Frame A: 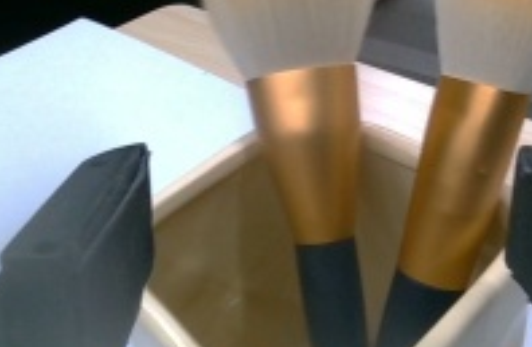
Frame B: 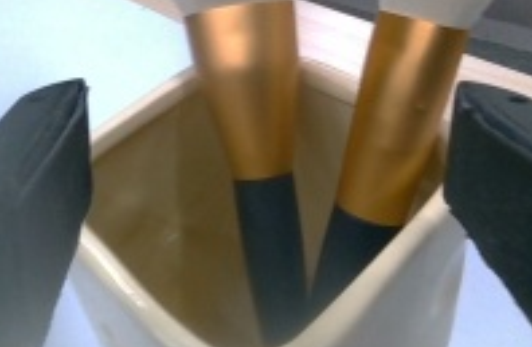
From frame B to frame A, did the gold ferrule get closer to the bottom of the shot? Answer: yes
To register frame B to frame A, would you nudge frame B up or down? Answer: down
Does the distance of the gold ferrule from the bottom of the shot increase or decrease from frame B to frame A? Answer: decrease
